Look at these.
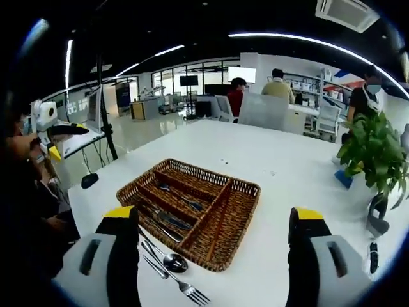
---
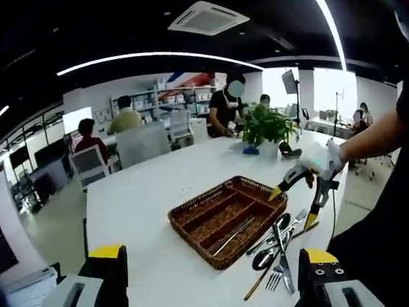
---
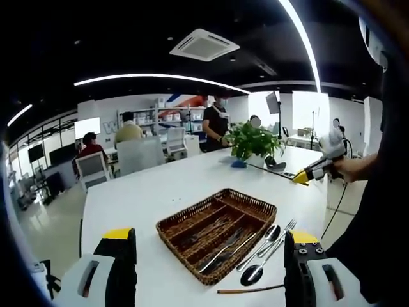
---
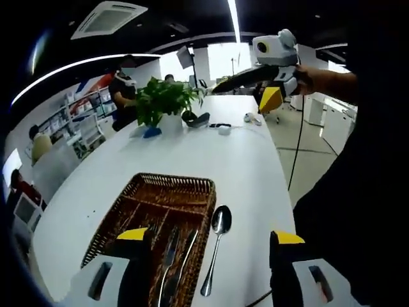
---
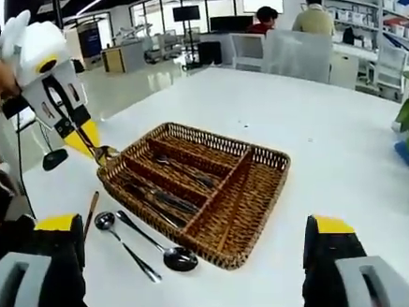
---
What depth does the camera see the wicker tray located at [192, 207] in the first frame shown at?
about 34.4cm
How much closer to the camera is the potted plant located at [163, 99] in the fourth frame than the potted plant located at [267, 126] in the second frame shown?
28.8cm
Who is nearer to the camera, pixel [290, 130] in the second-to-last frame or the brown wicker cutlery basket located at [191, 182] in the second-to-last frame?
the brown wicker cutlery basket located at [191, 182] in the second-to-last frame
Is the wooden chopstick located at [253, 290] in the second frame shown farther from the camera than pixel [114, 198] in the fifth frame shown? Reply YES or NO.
NO
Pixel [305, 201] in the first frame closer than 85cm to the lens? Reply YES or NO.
YES
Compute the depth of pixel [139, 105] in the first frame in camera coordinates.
about 442.3cm
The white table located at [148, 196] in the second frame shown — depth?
about 67.2cm
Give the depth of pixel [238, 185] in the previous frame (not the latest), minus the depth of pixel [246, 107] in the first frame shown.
-84.8cm
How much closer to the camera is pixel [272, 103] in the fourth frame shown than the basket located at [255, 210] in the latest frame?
20.3cm
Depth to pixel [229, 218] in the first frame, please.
about 31.5cm
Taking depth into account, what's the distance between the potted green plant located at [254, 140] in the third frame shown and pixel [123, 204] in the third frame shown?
about 81.8cm
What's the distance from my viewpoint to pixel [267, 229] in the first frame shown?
about 27.8cm
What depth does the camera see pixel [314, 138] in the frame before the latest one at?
about 202.4cm
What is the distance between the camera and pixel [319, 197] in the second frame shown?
about 27.4cm
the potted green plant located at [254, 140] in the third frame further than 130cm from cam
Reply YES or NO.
NO
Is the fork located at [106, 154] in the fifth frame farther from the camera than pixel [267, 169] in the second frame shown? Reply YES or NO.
NO
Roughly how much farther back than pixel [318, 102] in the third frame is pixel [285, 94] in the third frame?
about 88.6cm
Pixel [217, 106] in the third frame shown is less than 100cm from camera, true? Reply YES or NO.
NO
